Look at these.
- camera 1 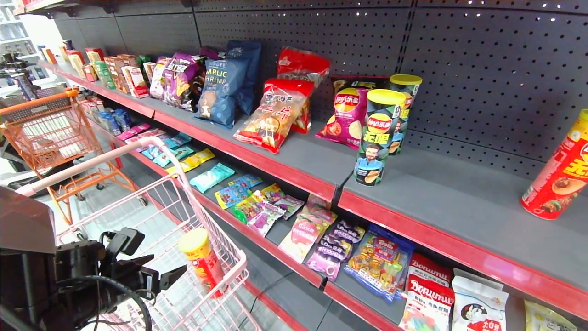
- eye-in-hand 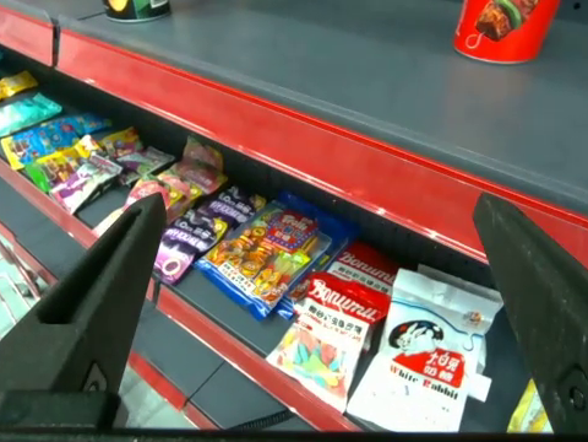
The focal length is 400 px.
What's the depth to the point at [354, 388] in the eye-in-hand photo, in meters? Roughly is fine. Roughly 0.55 metres.
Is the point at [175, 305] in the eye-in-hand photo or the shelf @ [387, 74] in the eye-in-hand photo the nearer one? The shelf @ [387, 74] in the eye-in-hand photo.
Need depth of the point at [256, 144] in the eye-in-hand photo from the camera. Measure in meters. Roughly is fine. Roughly 0.29 metres.
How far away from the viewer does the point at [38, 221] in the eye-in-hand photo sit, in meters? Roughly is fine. Roughly 1.30 metres.
